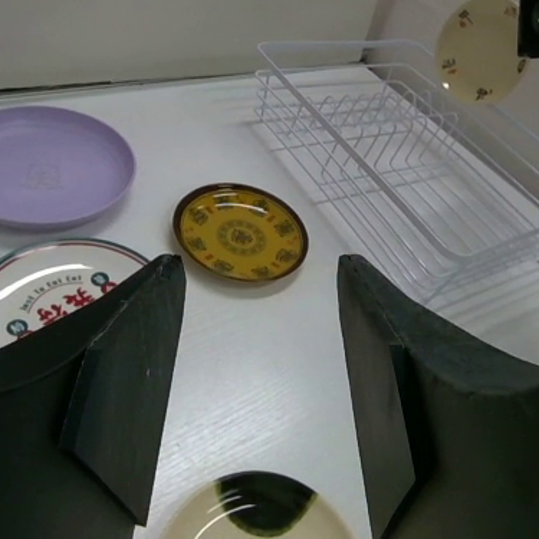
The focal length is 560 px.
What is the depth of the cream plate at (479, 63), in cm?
71.2
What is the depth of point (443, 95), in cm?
99.1
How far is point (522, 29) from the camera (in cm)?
61.5
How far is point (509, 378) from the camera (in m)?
0.065
